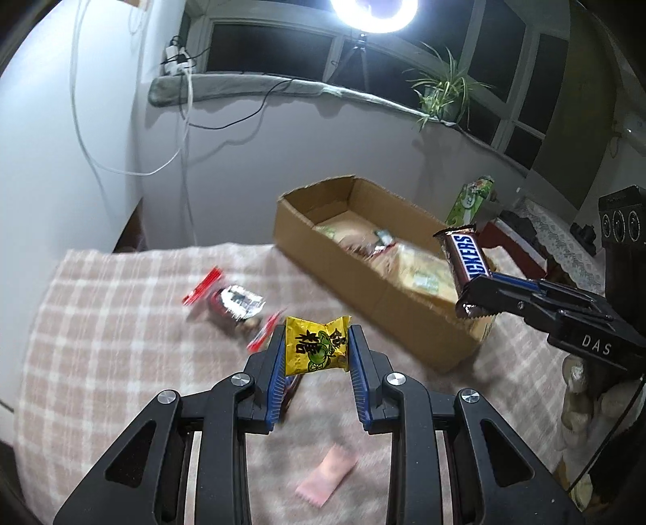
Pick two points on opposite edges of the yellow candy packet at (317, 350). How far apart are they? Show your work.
Actual span ≈ 2.2 cm
Opposite edges: (317, 323), (318, 370)
Span in pixels = sqrt((318 - 317)^2 + (370 - 323)^2) = 47 px
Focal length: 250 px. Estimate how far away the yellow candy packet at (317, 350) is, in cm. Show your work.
Depth = focal length * actual span / span in pixels = 250 * 2.2 / 47 = 11.7 cm
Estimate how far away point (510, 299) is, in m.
0.116
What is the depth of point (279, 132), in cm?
55.6
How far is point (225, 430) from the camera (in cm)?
5.4
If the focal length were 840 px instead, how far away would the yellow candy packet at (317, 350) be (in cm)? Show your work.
Depth = focal length * actual span / span in pixels = 840 * 2.2 / 47 = 39.3 cm
